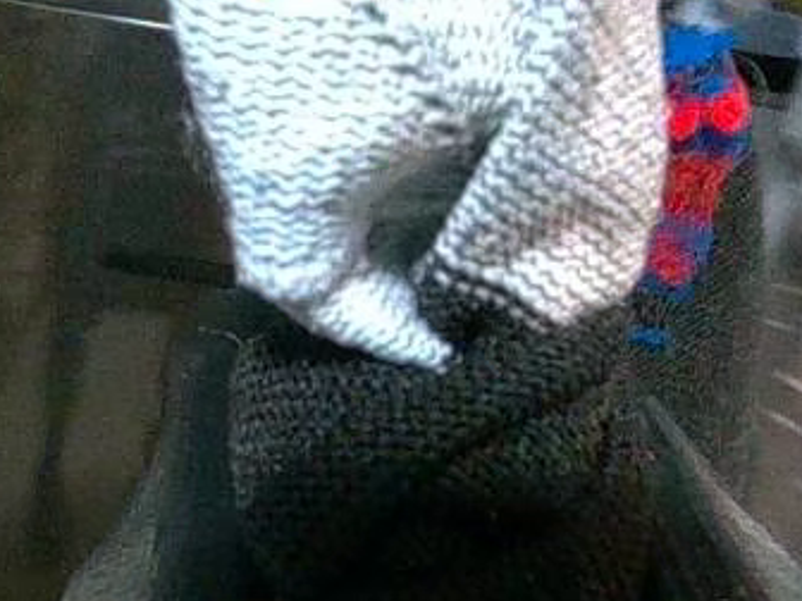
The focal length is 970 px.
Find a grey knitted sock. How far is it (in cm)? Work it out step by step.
Location: (411, 29)
Edge pixels: (182, 52), (657, 39)
Apparent size = √((657 - 182)² + (52 - 39)²) = 475 px
Actual size ≈ 2.9 cm
Distance from the camera = focal length × actual size / apparent size = 970 × 2.9 / 475 = 5.9 cm
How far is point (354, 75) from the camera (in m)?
0.056
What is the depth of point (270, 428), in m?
0.061
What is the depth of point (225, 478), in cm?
6.4
